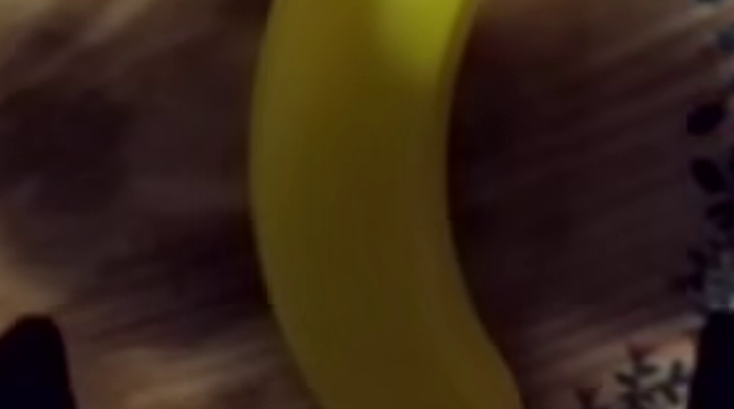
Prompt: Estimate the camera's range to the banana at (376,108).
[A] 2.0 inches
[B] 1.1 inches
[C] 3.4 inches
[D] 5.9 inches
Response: D

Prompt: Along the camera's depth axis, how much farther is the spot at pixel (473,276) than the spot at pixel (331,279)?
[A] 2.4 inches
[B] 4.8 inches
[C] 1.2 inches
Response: C

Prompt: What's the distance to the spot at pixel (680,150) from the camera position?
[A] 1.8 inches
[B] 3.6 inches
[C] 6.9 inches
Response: C

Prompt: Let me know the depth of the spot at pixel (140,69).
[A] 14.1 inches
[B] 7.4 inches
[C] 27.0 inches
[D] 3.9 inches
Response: B

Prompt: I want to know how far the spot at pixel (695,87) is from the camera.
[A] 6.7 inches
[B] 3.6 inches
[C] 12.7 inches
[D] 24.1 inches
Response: A

